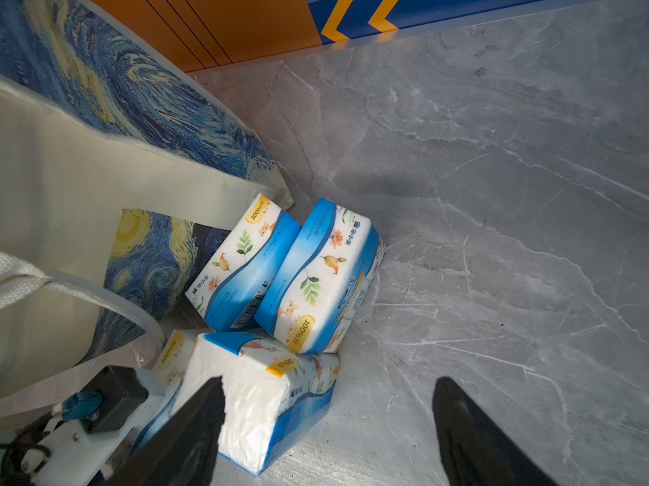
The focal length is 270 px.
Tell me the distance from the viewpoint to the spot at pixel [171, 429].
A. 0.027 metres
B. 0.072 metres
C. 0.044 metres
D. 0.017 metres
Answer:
B.
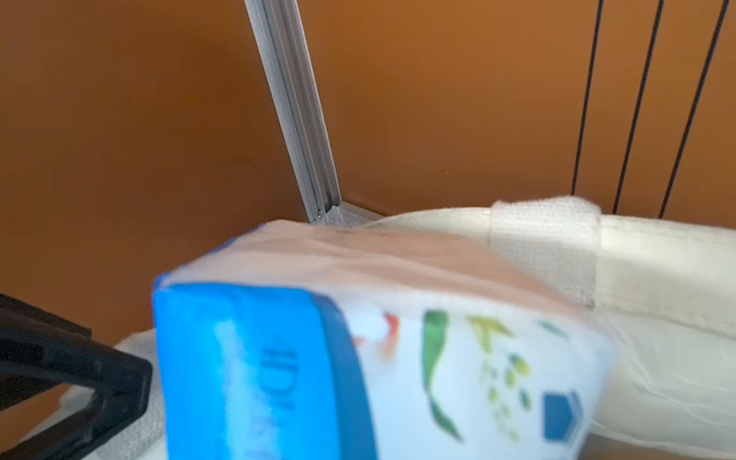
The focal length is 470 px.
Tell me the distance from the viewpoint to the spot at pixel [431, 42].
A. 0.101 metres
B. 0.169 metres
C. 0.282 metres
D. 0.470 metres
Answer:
D.
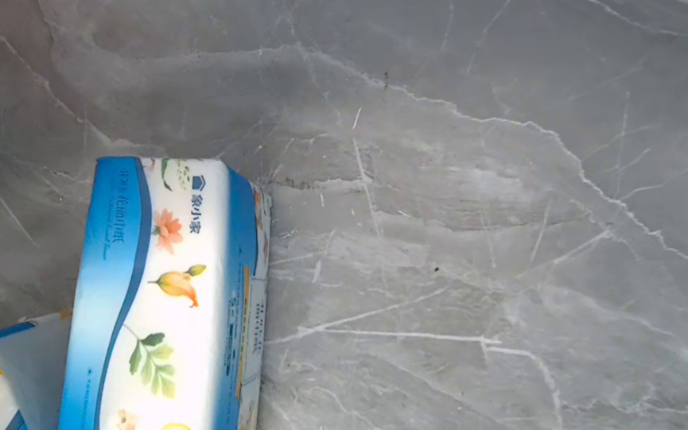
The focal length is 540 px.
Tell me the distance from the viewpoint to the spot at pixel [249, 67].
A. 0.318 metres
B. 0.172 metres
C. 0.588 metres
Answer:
A.
